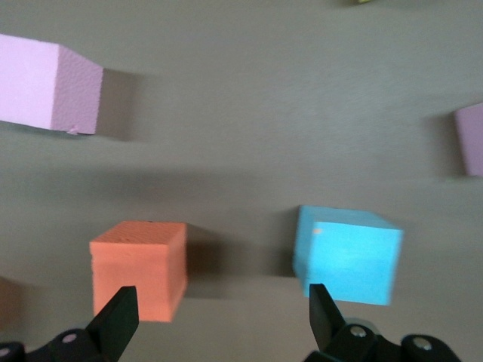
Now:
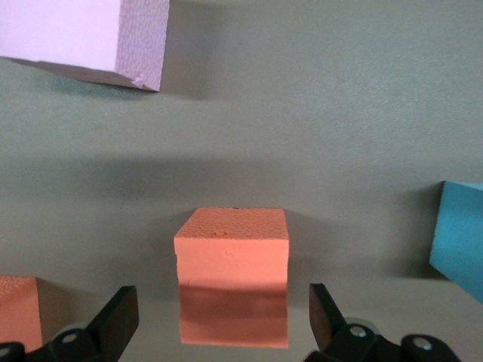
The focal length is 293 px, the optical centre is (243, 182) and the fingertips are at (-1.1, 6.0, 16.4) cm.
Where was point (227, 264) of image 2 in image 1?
[126, 262]
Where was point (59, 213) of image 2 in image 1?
[16, 224]
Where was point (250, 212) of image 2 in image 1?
[158, 225]
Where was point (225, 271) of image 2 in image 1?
[125, 267]
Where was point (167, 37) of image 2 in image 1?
[101, 95]
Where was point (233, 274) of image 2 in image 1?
[131, 269]
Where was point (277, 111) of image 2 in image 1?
[184, 151]
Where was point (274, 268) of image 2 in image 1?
[158, 265]
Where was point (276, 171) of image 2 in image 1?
[181, 194]
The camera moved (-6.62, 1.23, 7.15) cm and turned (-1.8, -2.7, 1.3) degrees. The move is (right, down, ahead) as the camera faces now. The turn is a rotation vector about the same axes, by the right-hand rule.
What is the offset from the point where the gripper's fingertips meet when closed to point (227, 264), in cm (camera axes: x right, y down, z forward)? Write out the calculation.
Match in image 1: (126, 262)
Lens distortion: small
With the camera's turn undone = (126, 262) rotated by (1.8, 2.7, -1.3) degrees = (144, 253)
Shift in x = 144 - 227 = -83 px
Pixels from centre = 144 - 243 = -99 px
Depth = (focal length · move right - pixels from centre · move ahead) / shift = (293 · (-6.62) - (-99) · 7.15) / (-83) = (-1939.66 - (-707.85)) / (-83) = -1231.81 / (-83) = 14.8 cm
Right of the camera = (x - centre x) · depth / focal length = (227 - 243) · 14.8 / 293 = -0.8 cm
Down from the camera = (y - centre y) · depth / focal length = (264 - 182) · 14.8 / 293 = 4.1 cm
From the fingertips = (right, down, depth) - fingertips = (-0.8, 4.1, 14.8) - (-1.1, 6.0, 16.4) = (0.3, -1.9, -1.6) cm
Between the fingers? no
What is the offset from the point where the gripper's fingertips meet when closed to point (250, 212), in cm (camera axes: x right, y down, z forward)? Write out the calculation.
Match in image 1: (158, 225)
Lens distortion: small
With the camera's turn undone = (158, 225) rotated by (1.8, 2.7, -1.3) degrees = (174, 217)
Shift in x = 174 - 250 = -76 px
Pixels from centre = 174 - 243 = -69 px
Depth = (focal length · move right - pixels from centre · move ahead) / shift = (293 · (-6.62) - (-69) · 7.15) / (-76) = (-1939.66 - (-493.35)) / (-76) = -1446.31 / (-76) = 19.0 cm
Right of the camera = (x - centre x) · depth / focal length = (250 - 243) · 19.0 / 293 = 0.5 cm
Down from the camera = (y - centre y) · depth / focal length = (212 - 182) · 19.0 / 293 = 1.9 cm
From the fingertips = (right, down, depth) - fingertips = (0.5, 1.9, 19.0) - (-1.1, 6.0, 16.4) = (1.6, -4.1, 2.6) cm
Between the fingers? no
